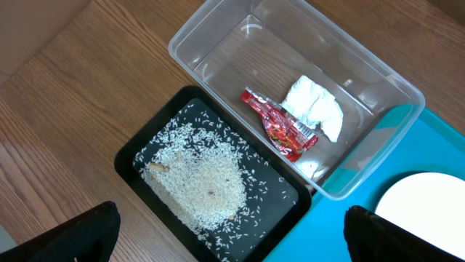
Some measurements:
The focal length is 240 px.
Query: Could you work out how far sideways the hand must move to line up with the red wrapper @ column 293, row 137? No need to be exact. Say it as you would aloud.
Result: Right four inches.
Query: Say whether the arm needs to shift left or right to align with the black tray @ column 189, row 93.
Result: Left.
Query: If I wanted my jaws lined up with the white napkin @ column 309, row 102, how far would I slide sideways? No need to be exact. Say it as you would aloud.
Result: Right five inches.
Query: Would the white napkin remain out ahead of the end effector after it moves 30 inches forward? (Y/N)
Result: N.
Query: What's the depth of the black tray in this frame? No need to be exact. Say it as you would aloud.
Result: Sixteen inches.
